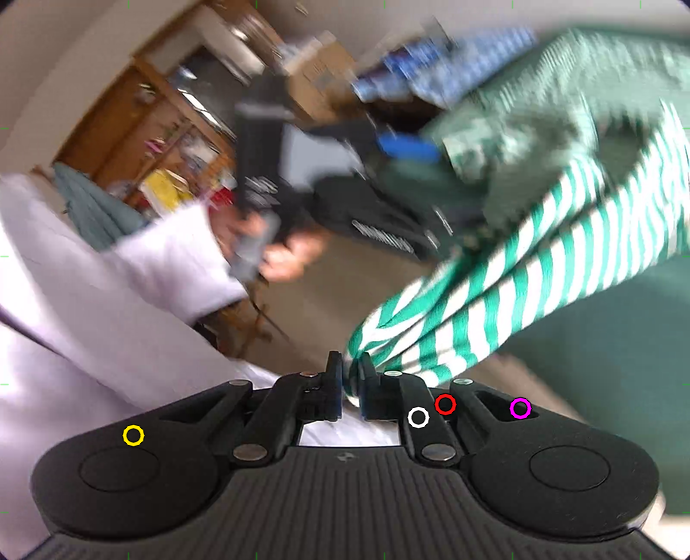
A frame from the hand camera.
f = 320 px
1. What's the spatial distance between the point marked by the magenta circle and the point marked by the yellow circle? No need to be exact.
94 mm.
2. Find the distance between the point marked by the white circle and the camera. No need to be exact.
70 mm.
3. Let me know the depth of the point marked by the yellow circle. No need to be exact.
54 mm.
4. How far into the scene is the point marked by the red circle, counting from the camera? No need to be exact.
81 mm.
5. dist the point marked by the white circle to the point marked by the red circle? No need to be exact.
15 mm.
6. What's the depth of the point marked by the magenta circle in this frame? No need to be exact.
71 mm.
